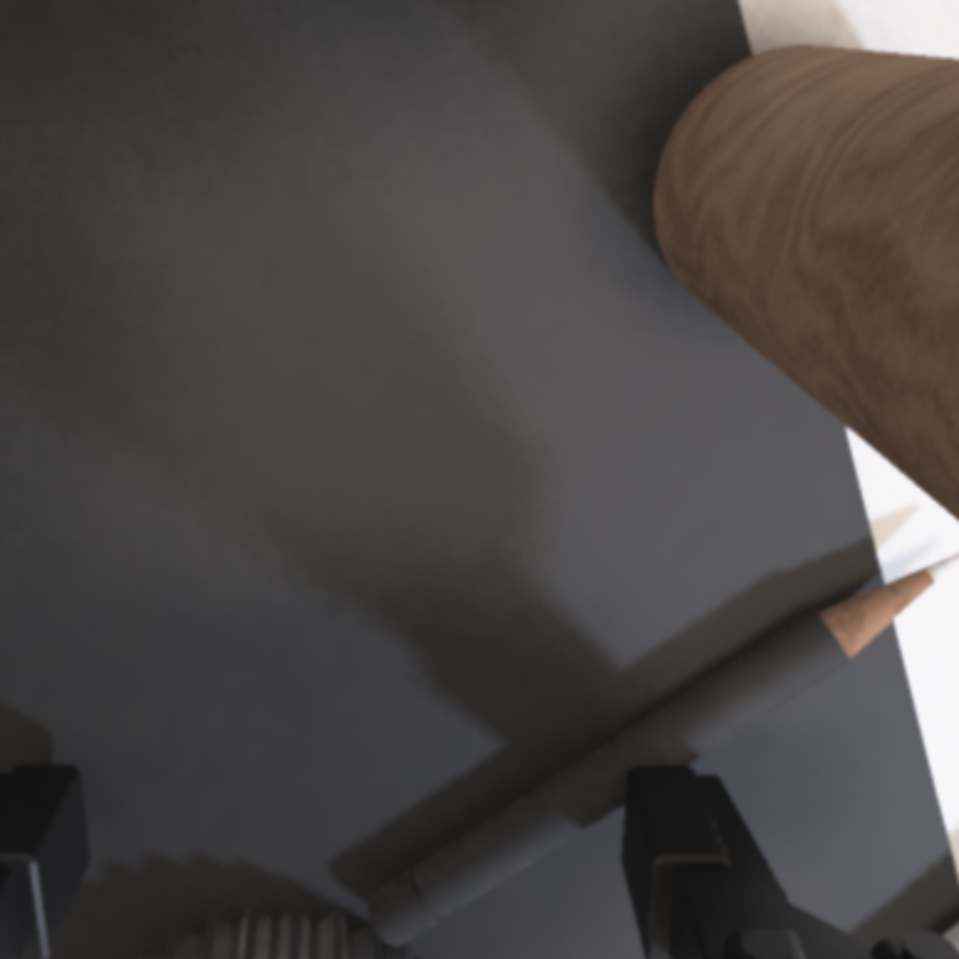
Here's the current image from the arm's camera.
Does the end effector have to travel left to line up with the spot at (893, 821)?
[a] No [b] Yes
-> a
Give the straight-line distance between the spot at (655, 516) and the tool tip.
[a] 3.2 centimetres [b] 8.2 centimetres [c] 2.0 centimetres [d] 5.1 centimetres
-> d
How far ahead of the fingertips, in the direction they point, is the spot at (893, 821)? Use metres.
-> 0.011 metres.
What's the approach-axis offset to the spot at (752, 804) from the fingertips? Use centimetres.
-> 0.9 centimetres.
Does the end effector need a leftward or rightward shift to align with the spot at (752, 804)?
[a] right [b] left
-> a
